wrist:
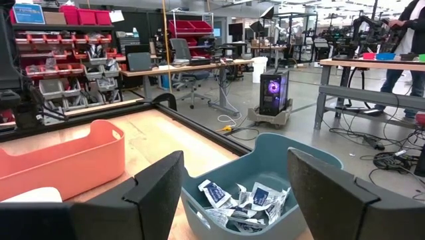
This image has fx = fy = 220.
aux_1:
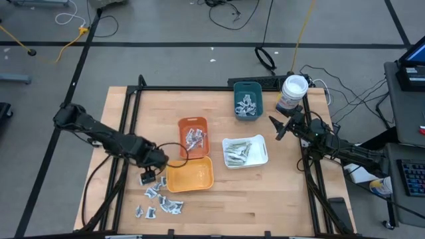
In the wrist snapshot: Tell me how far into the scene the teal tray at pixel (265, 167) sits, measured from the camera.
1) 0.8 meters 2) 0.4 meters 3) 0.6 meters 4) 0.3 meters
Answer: 2
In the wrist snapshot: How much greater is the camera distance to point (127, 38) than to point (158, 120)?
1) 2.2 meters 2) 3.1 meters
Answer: 2
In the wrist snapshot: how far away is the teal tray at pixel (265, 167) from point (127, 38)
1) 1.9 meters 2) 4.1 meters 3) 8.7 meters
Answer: 2
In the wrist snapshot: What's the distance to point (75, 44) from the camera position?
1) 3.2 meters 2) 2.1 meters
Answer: 2
